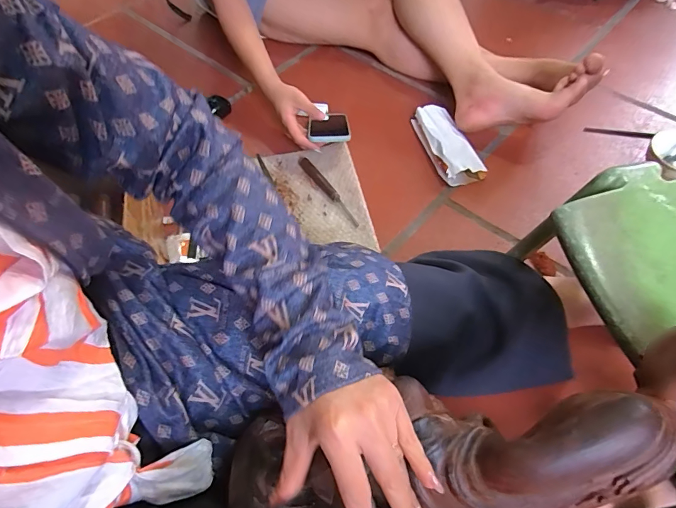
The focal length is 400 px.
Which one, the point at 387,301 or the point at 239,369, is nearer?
the point at 239,369

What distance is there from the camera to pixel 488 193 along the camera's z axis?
765mm

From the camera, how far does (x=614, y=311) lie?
1.128ft

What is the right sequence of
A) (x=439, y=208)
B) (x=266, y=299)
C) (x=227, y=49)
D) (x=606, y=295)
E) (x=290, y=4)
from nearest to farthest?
(x=266, y=299) < (x=606, y=295) < (x=439, y=208) < (x=290, y=4) < (x=227, y=49)

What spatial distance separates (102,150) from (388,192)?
1.935ft

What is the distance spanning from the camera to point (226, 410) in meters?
0.362

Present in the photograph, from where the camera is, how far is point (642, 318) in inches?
13.14

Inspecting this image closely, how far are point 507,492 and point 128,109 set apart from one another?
1.164ft

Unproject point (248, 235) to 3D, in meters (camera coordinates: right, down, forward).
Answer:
(-0.070, -0.013, 0.316)

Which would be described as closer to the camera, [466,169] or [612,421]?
[612,421]

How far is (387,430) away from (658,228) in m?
0.337

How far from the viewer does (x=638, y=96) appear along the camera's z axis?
2.937ft

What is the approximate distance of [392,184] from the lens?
0.805 m

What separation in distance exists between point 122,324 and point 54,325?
0.381ft

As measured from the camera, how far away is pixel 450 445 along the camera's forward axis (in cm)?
28.2

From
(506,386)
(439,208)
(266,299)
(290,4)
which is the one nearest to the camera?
(266,299)

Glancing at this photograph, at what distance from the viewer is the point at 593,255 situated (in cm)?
37.0

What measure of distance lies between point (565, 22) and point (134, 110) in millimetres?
1179

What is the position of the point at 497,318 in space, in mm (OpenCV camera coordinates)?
(190, 78, 475)

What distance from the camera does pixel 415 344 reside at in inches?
17.50

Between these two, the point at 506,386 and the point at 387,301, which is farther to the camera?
the point at 506,386

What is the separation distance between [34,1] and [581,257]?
439 millimetres

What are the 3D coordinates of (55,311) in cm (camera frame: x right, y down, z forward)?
(-15.9, 3.3, 22.5)
